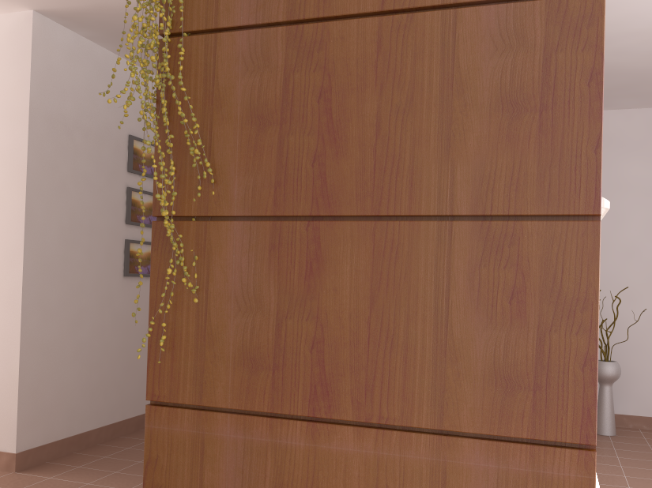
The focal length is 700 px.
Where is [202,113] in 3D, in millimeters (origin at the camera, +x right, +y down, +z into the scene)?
(-263, -278, 1491)

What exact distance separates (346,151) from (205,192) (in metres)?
0.32

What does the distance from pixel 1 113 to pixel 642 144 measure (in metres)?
4.62

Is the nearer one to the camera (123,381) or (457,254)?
(457,254)

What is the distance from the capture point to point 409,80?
1358 mm

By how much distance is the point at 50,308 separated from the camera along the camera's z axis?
392 centimetres

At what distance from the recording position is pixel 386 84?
1372mm

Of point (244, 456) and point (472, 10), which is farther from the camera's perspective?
point (244, 456)

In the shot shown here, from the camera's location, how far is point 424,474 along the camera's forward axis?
1.31m

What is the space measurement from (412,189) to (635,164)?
4860mm

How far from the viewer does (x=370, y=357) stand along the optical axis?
1350 mm

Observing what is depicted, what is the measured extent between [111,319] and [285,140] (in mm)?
3395

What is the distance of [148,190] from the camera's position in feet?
16.1

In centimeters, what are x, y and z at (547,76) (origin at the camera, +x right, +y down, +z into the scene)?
(40, -30, 128)

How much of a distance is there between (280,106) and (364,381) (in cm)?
58

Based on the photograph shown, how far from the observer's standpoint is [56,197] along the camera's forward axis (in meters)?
3.97

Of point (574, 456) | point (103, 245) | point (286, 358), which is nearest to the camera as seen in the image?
point (574, 456)

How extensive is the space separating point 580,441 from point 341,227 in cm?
58

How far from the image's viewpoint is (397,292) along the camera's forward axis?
52.8 inches

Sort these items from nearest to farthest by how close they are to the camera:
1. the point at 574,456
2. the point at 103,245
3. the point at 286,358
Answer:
the point at 574,456 < the point at 286,358 < the point at 103,245

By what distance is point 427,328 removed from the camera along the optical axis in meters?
1.32

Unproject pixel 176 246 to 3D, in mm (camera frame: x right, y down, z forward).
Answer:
(-316, 6, 1471)
